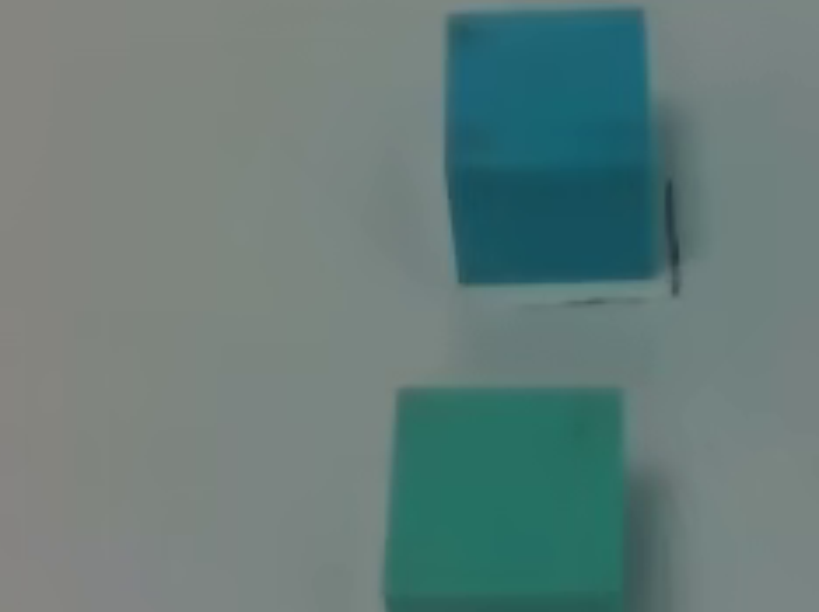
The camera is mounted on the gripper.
the blue cube at [551, 148] measured length: 6 cm.
